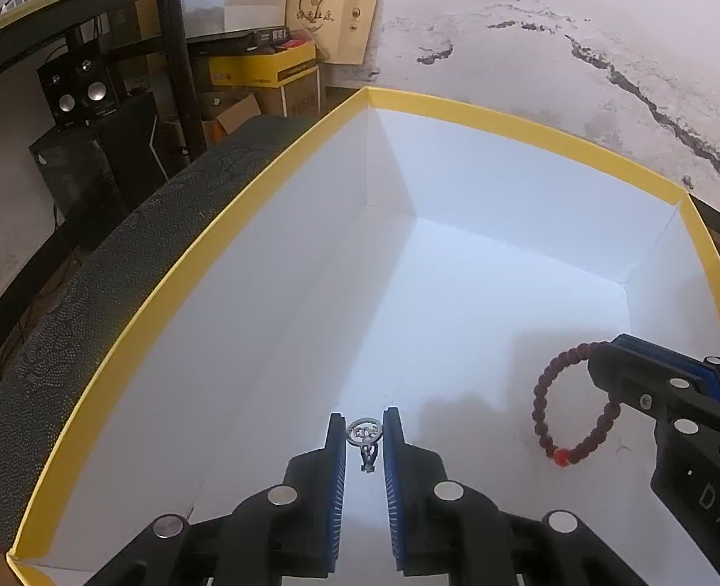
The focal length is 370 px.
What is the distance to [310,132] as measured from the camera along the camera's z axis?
17.8cm

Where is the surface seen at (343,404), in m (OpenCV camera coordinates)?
(-0.009, 0.061, 0.196)

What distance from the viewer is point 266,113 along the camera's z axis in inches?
42.77

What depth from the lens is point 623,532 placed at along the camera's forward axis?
137 mm

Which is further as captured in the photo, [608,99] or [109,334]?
[608,99]

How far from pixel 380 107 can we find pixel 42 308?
1.126 meters

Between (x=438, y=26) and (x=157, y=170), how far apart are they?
44.80 inches

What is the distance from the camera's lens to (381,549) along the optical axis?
0.146 m

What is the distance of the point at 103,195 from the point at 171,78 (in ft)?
1.122

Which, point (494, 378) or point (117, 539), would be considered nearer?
point (117, 539)

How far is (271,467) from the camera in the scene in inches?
6.77

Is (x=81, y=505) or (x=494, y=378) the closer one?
(x=81, y=505)

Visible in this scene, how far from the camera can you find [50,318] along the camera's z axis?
23.5 cm

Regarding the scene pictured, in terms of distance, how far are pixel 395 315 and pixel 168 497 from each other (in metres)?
0.170

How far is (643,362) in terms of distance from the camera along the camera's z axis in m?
0.107

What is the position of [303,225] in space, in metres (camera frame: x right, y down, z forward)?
(-0.032, -0.038, 0.205)

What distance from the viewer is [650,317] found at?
204 millimetres
